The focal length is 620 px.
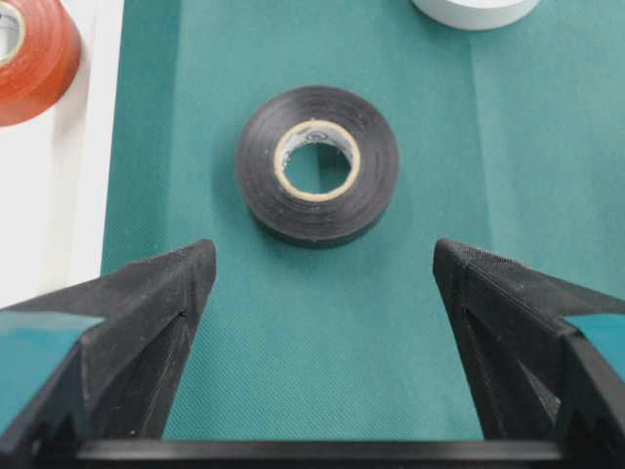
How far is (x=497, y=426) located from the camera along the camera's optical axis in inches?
4.79

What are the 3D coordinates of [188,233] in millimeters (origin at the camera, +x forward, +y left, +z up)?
(275, 50, -1)

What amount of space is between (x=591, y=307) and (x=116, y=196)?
0.22 metres

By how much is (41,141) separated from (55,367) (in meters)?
0.22

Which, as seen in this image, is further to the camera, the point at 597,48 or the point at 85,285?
the point at 597,48

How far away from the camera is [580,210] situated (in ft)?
0.90

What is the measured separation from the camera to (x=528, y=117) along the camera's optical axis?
11.29 inches

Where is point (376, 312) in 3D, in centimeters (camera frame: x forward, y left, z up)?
(26.4, -3.1, -3.4)

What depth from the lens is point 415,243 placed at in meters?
0.27

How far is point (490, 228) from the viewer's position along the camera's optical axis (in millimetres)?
273

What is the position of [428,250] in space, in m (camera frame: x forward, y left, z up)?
(0.271, -0.055, -0.008)

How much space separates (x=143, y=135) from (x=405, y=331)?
0.487 feet

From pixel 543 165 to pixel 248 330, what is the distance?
15.1 centimetres

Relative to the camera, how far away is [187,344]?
0.488 feet

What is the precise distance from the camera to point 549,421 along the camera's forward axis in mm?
118

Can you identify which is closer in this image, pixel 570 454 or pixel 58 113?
pixel 570 454

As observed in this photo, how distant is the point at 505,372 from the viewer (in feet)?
0.42

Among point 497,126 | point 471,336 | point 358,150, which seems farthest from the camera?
point 497,126

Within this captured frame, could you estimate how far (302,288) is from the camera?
26.8 cm

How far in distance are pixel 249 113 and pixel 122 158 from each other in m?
0.06

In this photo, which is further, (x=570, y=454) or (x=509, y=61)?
(x=509, y=61)

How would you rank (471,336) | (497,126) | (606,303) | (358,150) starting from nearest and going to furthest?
(606,303) → (471,336) → (358,150) → (497,126)

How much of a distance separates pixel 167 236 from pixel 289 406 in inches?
3.56
